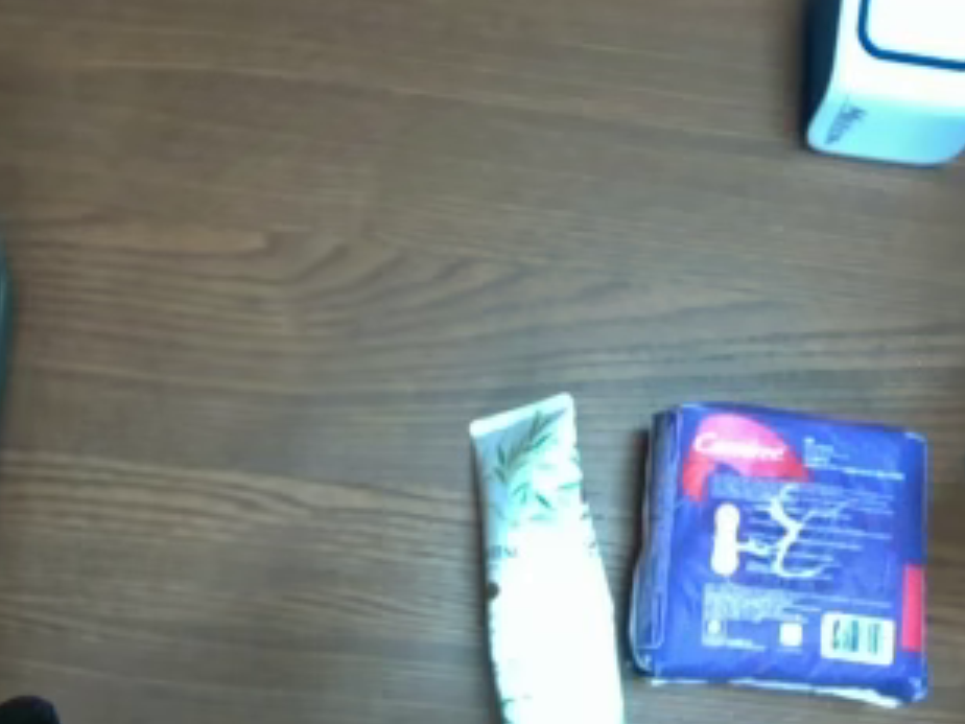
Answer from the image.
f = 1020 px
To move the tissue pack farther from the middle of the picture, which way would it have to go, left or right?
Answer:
right
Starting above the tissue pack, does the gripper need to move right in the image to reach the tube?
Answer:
no
